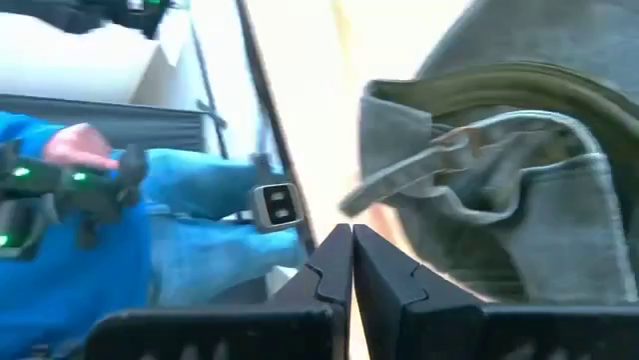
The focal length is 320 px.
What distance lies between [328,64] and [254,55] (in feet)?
0.418

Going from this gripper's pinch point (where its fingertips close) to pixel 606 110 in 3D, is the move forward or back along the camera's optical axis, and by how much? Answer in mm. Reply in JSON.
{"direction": "forward", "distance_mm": 59}

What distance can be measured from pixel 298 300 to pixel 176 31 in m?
2.890

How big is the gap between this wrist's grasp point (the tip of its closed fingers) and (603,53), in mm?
172

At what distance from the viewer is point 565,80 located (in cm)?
17.9

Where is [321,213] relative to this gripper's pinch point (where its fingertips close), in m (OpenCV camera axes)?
(-0.014, 0.015, 0.219)

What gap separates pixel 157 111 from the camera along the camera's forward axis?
6.452ft

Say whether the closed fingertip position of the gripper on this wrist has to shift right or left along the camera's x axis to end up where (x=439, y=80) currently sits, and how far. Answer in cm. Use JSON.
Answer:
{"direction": "right", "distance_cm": 6.2}

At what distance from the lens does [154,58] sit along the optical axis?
278.3cm

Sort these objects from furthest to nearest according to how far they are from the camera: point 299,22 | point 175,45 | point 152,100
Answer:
point 152,100
point 175,45
point 299,22

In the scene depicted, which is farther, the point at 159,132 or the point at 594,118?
the point at 159,132

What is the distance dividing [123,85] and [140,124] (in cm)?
143.7

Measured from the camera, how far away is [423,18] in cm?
24.1

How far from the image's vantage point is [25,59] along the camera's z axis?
2.358m

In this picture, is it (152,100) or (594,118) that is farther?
(152,100)

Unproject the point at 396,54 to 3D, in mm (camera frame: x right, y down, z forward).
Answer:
(57, -100, 258)

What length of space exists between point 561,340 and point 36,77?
3.417m

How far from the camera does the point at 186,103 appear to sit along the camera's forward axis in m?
2.406

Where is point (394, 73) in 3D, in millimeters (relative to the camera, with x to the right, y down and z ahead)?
(56, -86, 260)

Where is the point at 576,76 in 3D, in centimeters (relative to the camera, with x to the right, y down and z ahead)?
(13.8, -5.7, 17.6)

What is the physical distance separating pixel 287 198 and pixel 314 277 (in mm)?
273

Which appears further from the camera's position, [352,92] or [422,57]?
[352,92]

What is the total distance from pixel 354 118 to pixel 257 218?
0.438ft

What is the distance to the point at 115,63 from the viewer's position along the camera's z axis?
2.763m

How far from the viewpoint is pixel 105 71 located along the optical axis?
276.4 centimetres

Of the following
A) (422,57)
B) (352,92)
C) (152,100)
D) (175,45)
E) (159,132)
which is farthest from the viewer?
(152,100)

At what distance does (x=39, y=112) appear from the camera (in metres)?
1.520
